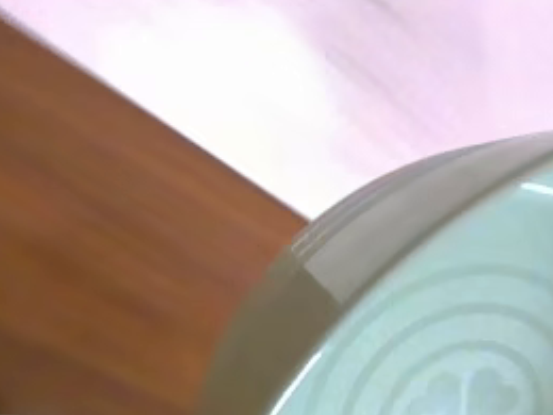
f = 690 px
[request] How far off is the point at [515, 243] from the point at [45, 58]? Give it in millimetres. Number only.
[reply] 326
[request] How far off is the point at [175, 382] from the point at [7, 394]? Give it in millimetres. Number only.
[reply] 100
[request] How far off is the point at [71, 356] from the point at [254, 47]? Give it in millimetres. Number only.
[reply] 221
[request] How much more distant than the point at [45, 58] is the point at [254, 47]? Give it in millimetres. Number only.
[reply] 65
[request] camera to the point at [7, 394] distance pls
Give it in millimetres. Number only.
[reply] 330
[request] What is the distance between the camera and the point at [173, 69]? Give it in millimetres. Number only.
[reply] 420
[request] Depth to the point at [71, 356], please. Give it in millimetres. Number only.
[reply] 356
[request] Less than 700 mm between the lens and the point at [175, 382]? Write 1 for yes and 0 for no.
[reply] 1
